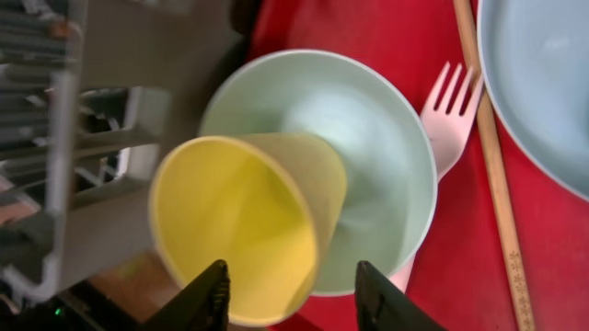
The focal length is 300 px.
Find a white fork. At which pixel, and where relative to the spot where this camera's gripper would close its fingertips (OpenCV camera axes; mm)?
(452, 119), offset (81, -57, 55)

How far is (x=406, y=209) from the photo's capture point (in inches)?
5.94

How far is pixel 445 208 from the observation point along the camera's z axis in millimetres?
165

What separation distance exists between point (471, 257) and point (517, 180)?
0.161 feet

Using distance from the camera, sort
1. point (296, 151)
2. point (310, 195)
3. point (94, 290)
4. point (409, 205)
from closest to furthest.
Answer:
point (310, 195) < point (296, 151) < point (409, 205) < point (94, 290)

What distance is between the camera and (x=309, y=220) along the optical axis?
0.310ft

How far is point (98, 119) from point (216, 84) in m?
0.129

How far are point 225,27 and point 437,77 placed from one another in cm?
11.5

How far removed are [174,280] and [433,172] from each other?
0.795 feet

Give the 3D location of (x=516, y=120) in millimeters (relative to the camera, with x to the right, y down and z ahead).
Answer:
(107, -21, 141)

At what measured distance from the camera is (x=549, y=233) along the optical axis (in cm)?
14.9

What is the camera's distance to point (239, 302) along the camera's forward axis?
12.2cm

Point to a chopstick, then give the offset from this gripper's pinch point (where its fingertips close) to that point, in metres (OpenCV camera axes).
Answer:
[490,157], offset (0.099, -0.038, 0.053)

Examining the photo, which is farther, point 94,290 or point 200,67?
point 94,290

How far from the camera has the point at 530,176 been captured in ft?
0.482

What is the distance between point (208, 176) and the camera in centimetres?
13.7

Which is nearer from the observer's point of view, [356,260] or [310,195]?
[310,195]

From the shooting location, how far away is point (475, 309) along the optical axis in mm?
172

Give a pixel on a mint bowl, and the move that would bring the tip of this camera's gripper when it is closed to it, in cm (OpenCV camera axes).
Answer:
[386,157], offset (5.2, -3.9, 6.9)

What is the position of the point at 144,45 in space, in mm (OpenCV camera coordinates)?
(-63, -52, 128)

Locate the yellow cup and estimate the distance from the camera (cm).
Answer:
[245,225], 15.6 cm
